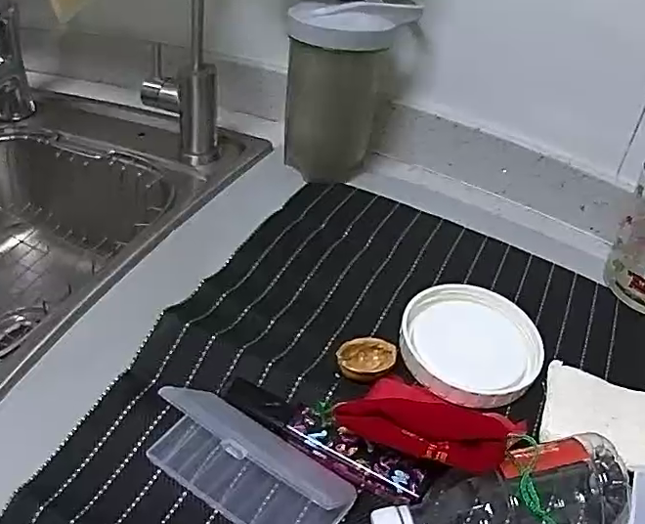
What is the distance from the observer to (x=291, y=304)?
41.8 cm

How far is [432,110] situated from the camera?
54.9cm

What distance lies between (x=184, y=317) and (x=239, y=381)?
0.220ft

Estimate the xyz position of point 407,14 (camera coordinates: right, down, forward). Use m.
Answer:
(0.064, -0.207, 0.463)

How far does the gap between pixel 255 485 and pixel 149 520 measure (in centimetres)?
6.1

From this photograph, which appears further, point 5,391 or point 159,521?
point 5,391

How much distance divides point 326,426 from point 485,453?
0.289 ft

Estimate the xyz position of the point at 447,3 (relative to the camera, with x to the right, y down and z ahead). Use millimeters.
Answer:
(102, -233, 490)

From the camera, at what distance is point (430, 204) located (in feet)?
1.737

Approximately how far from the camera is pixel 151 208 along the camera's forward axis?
0.535m

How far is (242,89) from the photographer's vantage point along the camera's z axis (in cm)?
62.6

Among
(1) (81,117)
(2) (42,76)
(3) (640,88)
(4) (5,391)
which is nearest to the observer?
(4) (5,391)

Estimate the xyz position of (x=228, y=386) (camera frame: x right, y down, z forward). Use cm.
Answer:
(-5.7, 7.3, 35.1)

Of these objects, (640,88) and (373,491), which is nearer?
(373,491)

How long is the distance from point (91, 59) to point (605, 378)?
67.6 centimetres

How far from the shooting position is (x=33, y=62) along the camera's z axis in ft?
2.436

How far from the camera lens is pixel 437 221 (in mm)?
511

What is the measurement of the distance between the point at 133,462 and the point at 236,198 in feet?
0.860

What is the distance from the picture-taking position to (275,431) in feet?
1.053

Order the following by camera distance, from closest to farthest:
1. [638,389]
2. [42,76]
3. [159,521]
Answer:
1. [159,521]
2. [638,389]
3. [42,76]

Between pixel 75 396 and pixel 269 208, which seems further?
pixel 269 208

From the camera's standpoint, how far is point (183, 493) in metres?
0.299

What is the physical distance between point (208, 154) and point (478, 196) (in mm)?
255
